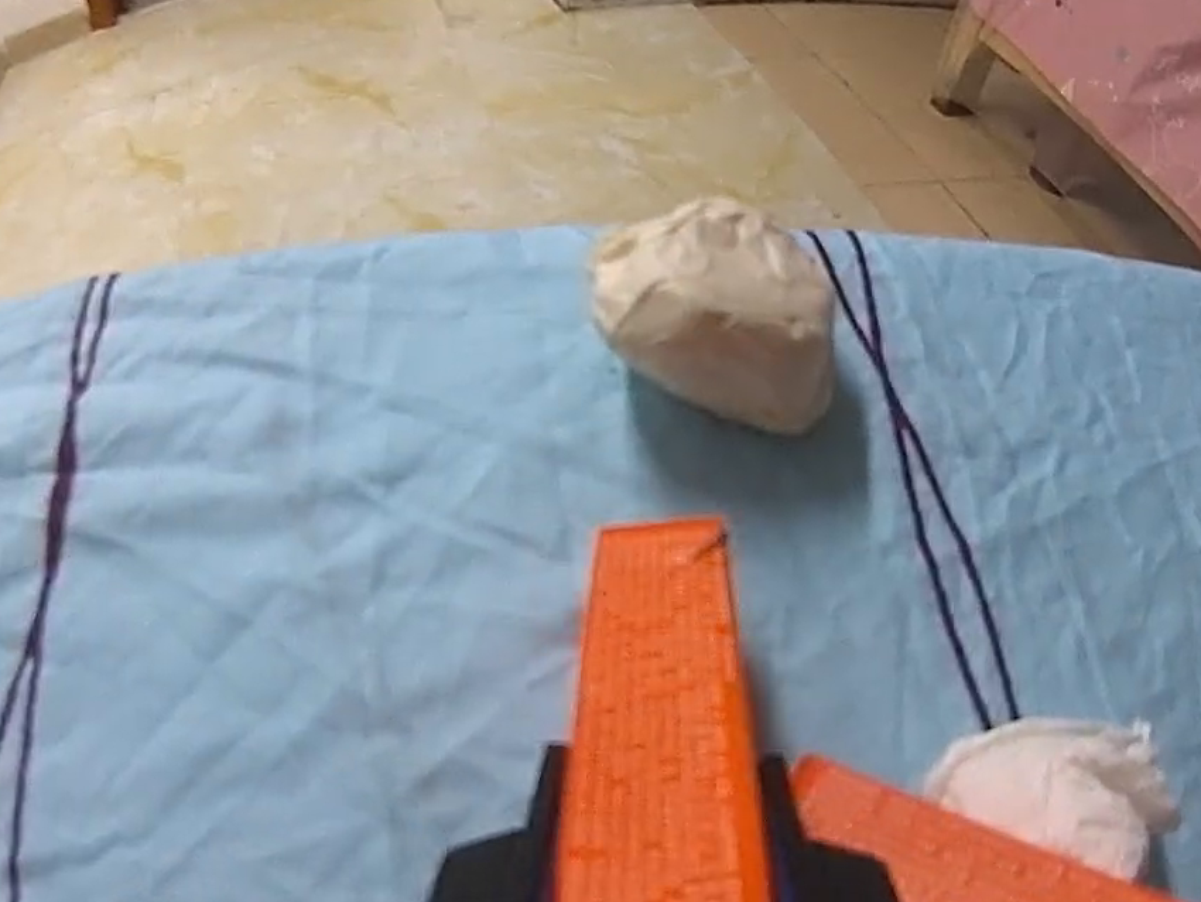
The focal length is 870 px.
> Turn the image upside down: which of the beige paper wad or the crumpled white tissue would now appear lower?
the beige paper wad
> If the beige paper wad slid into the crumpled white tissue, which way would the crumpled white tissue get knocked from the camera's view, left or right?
right
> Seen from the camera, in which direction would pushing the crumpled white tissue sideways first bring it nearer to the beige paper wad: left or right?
left
